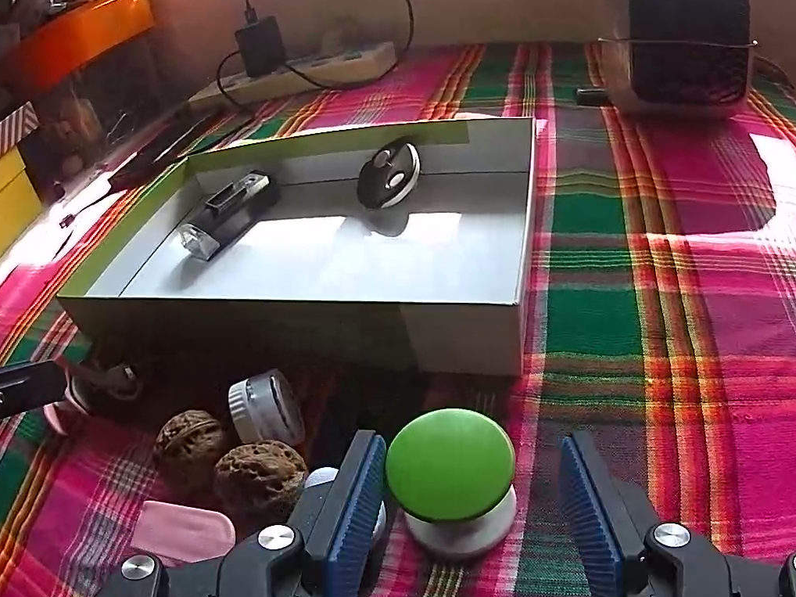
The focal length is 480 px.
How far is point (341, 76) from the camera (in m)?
0.45
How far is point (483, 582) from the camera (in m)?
0.12
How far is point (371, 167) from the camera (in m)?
0.25
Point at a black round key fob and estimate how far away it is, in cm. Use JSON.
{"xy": [391, 174], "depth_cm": 24.7}
